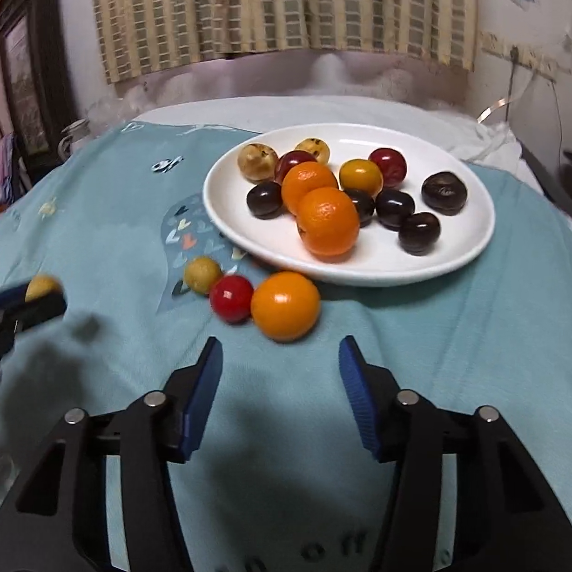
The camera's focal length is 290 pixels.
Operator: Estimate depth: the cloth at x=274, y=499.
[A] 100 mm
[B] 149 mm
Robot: [A]
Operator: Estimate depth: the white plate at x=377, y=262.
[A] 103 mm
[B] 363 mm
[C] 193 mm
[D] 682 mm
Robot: [C]
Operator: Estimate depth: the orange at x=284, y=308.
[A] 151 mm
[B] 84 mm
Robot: [A]
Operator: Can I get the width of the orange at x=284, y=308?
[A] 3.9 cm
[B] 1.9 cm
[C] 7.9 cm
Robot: [A]
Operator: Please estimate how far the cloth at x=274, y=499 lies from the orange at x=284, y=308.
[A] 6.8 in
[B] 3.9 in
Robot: [B]
